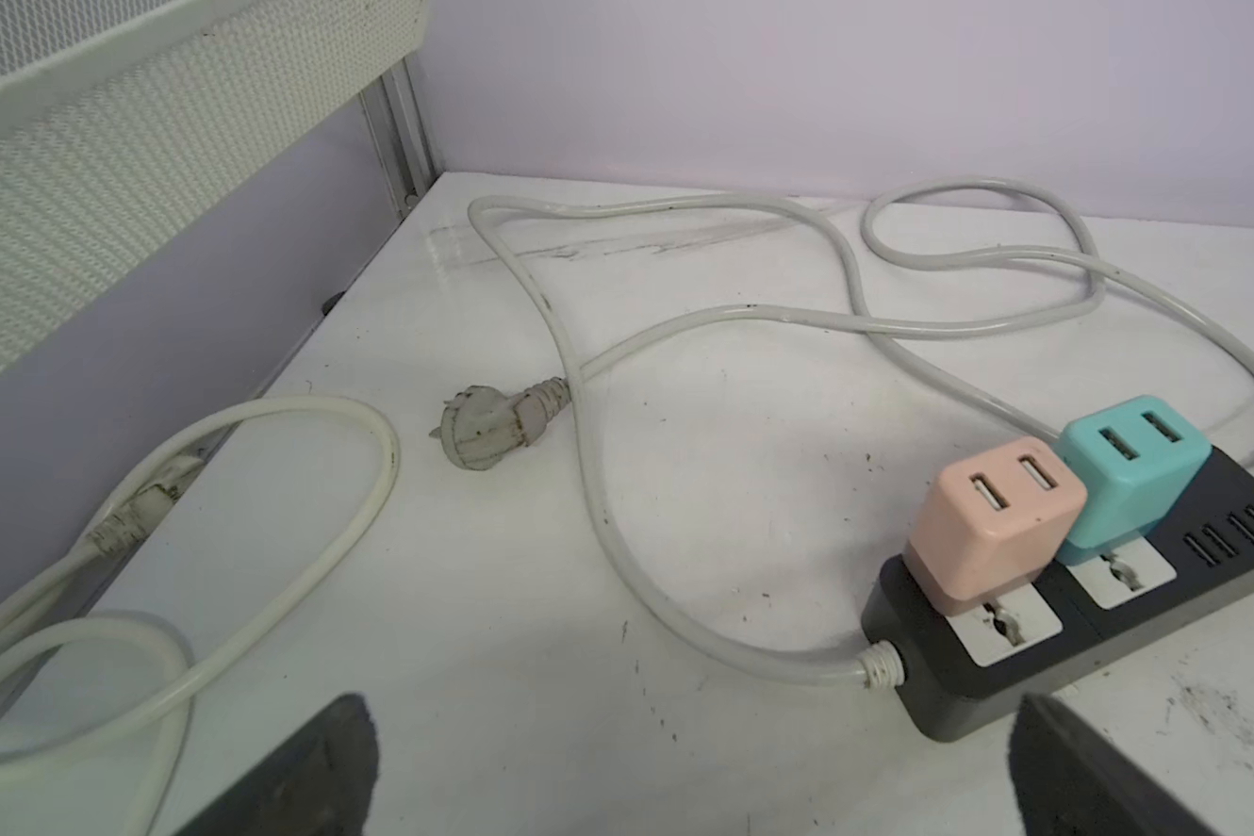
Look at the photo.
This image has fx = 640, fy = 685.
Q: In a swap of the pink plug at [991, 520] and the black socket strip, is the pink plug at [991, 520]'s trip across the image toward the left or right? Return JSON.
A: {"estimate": "right"}
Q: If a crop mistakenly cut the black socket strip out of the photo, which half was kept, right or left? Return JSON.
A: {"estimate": "left"}
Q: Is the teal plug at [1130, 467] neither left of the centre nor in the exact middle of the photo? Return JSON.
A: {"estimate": "yes"}
